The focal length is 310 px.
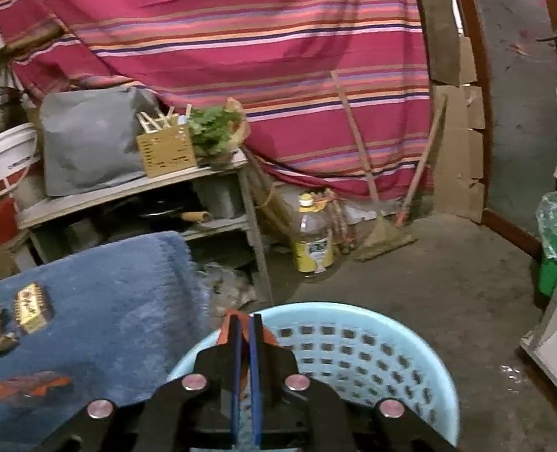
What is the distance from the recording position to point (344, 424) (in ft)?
0.199

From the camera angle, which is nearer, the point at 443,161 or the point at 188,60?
the point at 188,60

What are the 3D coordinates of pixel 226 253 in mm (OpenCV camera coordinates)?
(-200, 105, 1154)

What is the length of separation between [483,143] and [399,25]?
685mm

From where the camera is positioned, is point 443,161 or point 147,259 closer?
point 147,259

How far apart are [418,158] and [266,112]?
799mm

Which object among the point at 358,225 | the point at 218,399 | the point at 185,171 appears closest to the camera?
the point at 218,399

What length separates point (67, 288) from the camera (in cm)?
41.7

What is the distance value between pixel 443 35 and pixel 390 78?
0.426 meters

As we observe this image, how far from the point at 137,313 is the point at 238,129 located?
32.71 inches

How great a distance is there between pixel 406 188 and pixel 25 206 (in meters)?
1.732

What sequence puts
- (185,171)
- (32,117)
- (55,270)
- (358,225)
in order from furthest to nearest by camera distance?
(358,225) > (32,117) > (185,171) > (55,270)

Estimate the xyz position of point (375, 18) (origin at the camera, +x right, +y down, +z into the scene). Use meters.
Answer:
(0.478, -0.964, 1.126)

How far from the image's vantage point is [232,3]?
973mm

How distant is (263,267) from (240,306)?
0.780 ft

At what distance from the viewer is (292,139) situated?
128.6 centimetres

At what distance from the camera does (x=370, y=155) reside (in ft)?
4.475

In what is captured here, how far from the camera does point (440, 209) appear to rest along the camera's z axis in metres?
1.554

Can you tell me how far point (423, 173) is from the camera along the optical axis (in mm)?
1441

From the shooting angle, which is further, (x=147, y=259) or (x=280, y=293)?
(x=280, y=293)

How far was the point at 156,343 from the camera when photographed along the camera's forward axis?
1.000ft

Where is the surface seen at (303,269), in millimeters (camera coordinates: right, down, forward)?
(101, 171, 1193)

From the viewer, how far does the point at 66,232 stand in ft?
2.935
